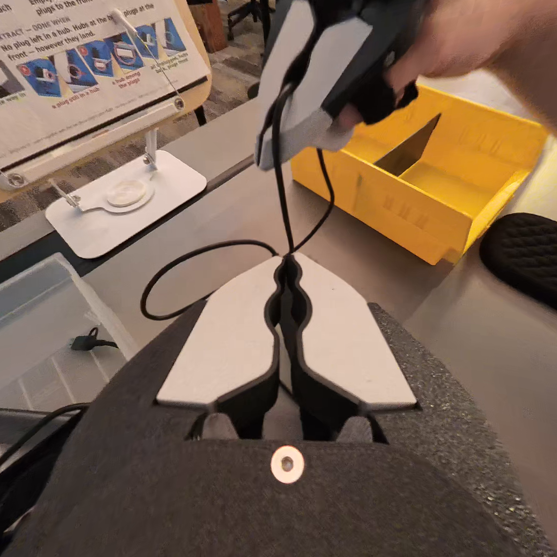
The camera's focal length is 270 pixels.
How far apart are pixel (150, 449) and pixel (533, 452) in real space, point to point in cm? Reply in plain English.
Straight-line distance, pixel (150, 449) to pixel (533, 452): 33.8 centimetres.
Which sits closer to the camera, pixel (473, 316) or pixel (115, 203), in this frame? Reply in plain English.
From the camera's viewpoint, the closer of pixel (473, 316) and pixel (115, 203) is pixel (473, 316).
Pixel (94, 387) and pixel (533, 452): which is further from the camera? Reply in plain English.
Comparing pixel (94, 387) with pixel (533, 452), the object at greater depth is pixel (94, 387).
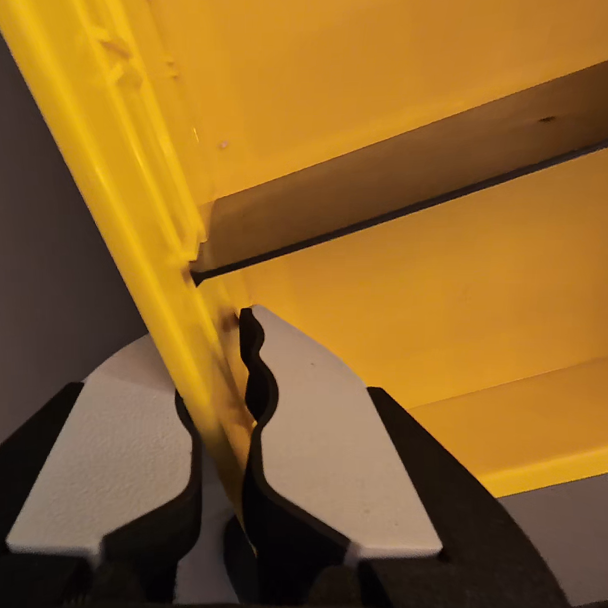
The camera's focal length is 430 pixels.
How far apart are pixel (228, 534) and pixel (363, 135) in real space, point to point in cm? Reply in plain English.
Straight-line distance, pixel (228, 534) to pixel (363, 135): 22.5 centimetres.
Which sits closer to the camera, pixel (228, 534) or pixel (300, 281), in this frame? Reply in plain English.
From the camera's viewpoint, the closer of pixel (228, 534) and pixel (300, 281) is pixel (300, 281).
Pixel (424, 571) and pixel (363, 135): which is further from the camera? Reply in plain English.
Comparing pixel (424, 571) with pixel (363, 135), the object at greater depth is pixel (363, 135).
